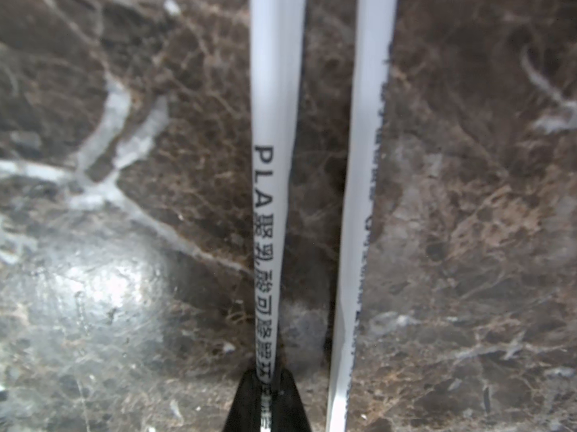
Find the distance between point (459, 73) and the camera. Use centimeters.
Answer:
7.4
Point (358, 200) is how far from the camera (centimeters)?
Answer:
7.9
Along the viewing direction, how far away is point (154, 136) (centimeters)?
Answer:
6.3
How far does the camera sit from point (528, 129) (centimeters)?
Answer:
8.4
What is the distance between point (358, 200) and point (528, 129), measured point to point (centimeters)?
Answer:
5.1
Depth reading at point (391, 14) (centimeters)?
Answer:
6.6
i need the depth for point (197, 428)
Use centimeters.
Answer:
9.6
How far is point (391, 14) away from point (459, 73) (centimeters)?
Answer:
2.3
